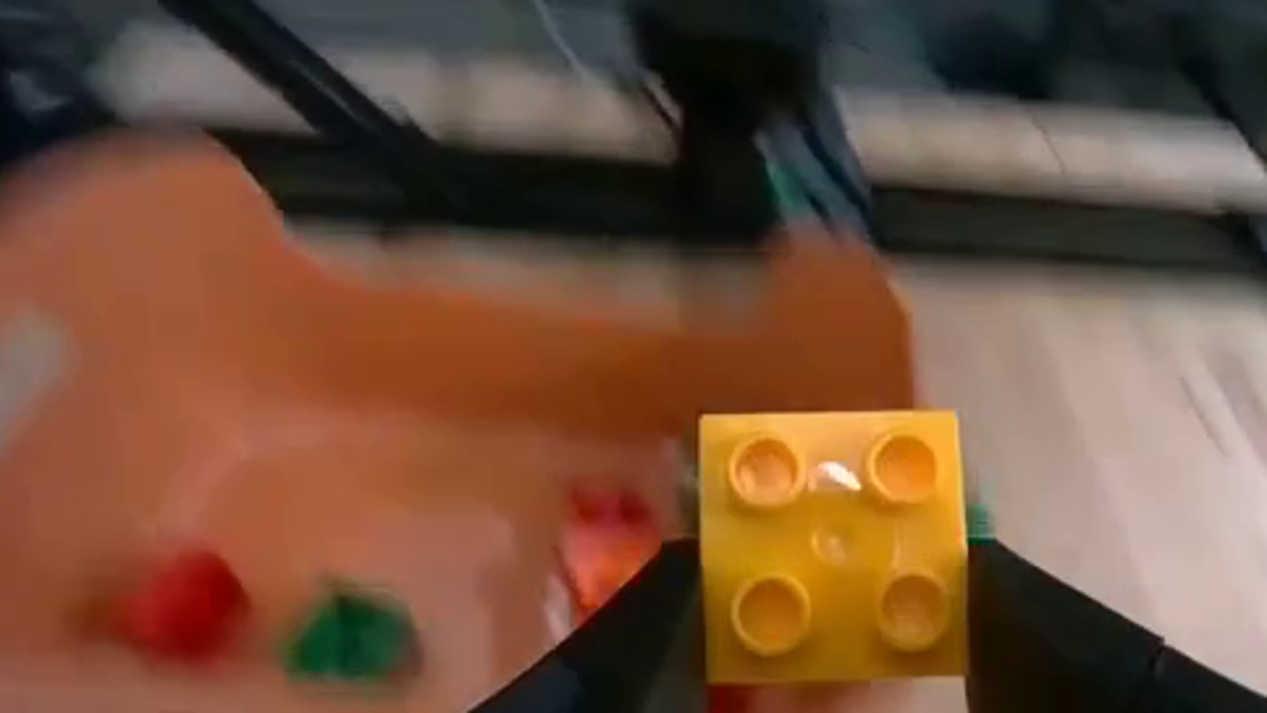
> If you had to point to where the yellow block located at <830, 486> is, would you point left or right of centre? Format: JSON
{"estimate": "right"}
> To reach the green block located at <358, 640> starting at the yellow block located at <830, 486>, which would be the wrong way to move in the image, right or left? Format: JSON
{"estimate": "right"}
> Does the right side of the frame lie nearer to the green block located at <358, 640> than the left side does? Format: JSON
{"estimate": "no"}
